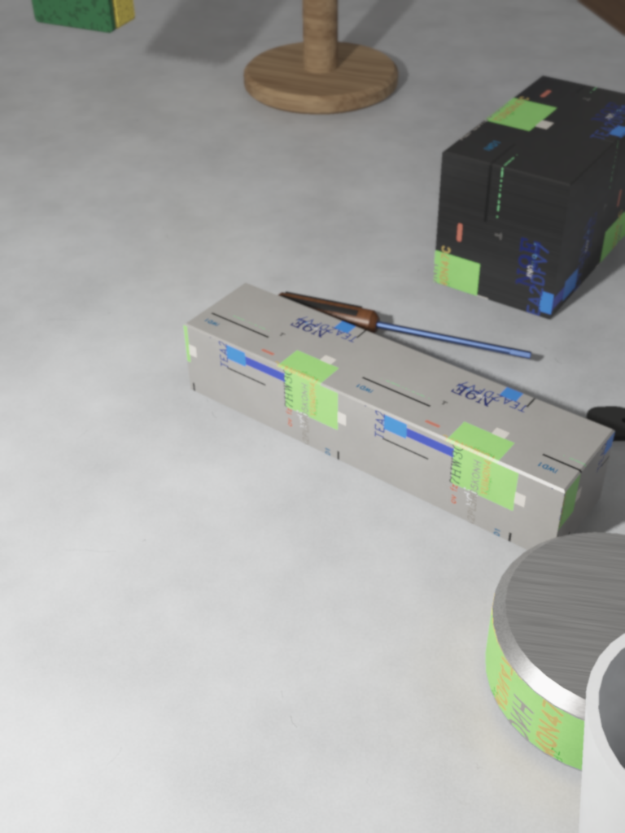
I'd like the distance from the camera to the screwdriver at (374,323). (in cm) Answer: 53.0 cm
camera distance: the spot at pixel (129,828) less than the box at (534,197)? Answer: yes
Please give distance of the spot at pixel (461,125) from the spot at pixel (44,76). (in cm) Answer: 33.1 cm
How far do you reckon the screwdriver at (374,323) is from the box at (534,197) in cm? Answer: 9.9 cm
Straight-line distance, the spot at pixel (361,242) to the spot at pixel (129,828) in cm? Answer: 37.6 cm
Not the pixel distance, the real one: how far is the spot at pixel (321,544) from the spot at pixel (67,382) in cm? Answer: 16.6 cm
Is it the spot at pixel (361,242) or the spot at pixel (461,125) that's closer to the camera? Answer: the spot at pixel (361,242)
